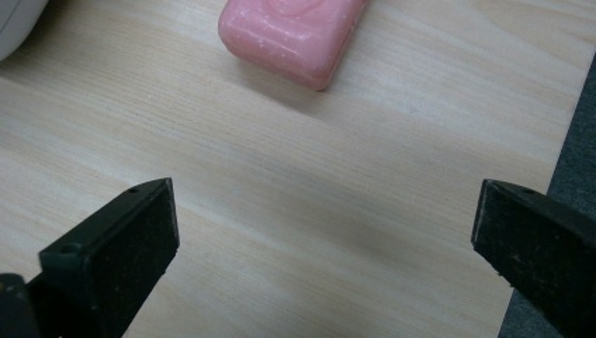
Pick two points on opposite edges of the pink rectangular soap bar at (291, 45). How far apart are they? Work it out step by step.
Physical span ≈ 5.1 cm
Opposite edges: (227, 45), (345, 45)
Span in the image = 345 - 227 = 118 px
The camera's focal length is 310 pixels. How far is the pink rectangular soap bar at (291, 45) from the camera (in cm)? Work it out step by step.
Distance = focal length · physical span / span in the image = 310 · 5.1 / 118 = 13.4 cm
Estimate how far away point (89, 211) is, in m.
0.15
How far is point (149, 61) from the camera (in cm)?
15.9
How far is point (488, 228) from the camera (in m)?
0.08
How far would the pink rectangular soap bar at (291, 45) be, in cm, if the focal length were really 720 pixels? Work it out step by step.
Distance = focal length · physical span / span in the image = 720 · 5.1 / 118 = 31.1 cm
